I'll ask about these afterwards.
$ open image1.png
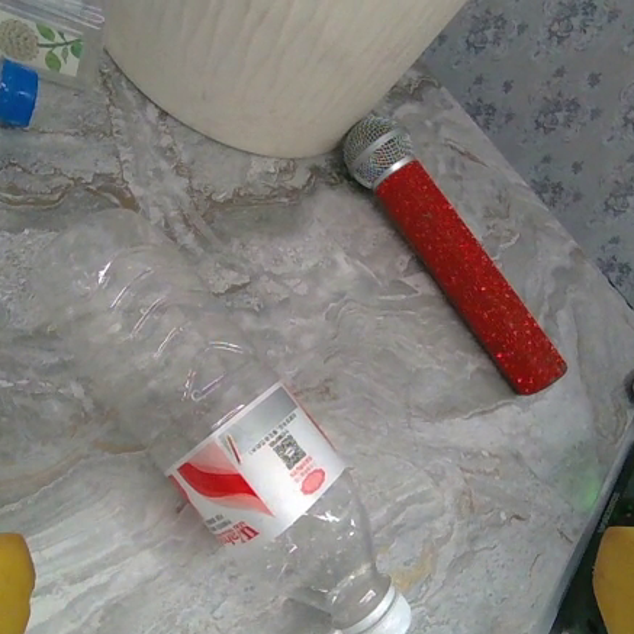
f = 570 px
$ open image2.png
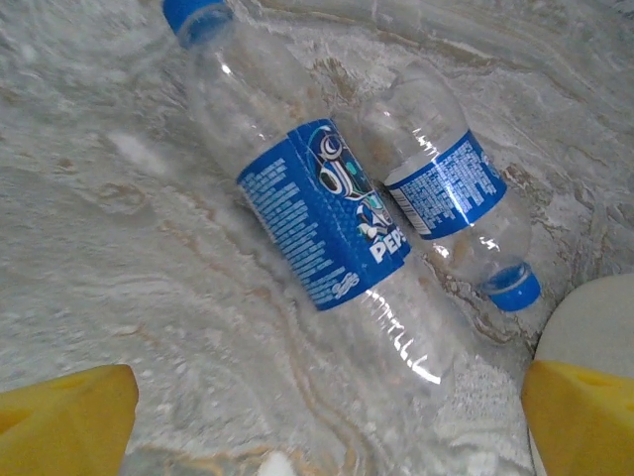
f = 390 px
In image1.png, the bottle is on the left.
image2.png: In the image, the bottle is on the right.
